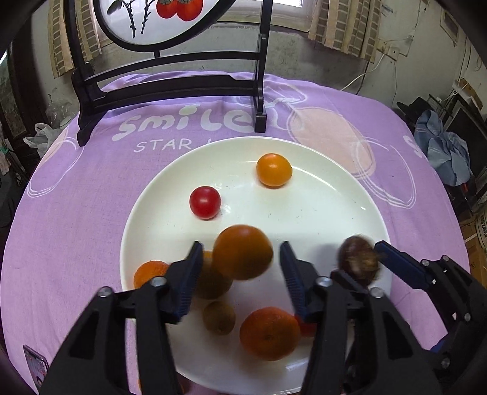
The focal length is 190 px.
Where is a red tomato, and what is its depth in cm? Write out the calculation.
Pixel: (204, 203)
Endpoints: (205, 186), (205, 220)
Size in pixels = 220 - 186 = 34 px
Real size ≈ 3.2 cm
Depth = focal length × real size / size in pixels = 190 × 3.2 / 34 = 17.9 cm
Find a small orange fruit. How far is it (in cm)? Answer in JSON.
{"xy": [274, 169], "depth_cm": 18.7}
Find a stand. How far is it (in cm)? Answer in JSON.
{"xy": [170, 88], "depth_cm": 27.1}
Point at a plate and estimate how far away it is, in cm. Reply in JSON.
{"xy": [320, 213], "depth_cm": 19.2}
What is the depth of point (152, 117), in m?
0.278
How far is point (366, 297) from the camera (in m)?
0.063
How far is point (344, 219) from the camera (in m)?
0.187
